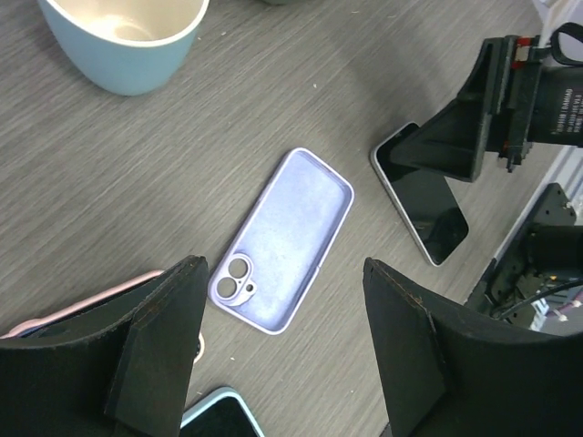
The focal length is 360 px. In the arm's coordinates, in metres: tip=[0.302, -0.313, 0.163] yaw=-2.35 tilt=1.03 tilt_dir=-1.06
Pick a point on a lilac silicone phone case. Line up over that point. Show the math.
Lilac silicone phone case: at (283, 238)
Where the gripper would land: (209, 258)
Gap right in the picture ≈ 0.064 m
Gap up in the picture ≈ 0.017 m
Picture right, in the arm's axes = (cos(yaw), sin(yaw)) = (cos(-2.35), sin(-2.35)) = (-0.703, -0.711)
Picture up, in the arm's axes = (-sin(yaw), cos(yaw)) = (0.711, -0.703)
Move = gap right × picture right + gap up × picture up = 0.064 × (-0.703, -0.711) + 0.017 × (0.711, -0.703) = (-0.033, -0.057) m
Target = tip + move = (0.302, -0.313) + (-0.033, -0.057) = (0.269, -0.370) m
Distance to move = √((-0.033)² + (-0.057)²) = 0.066 m
Already lined up (within 0.02 m)? 0.066 ≥ 0.02, so no
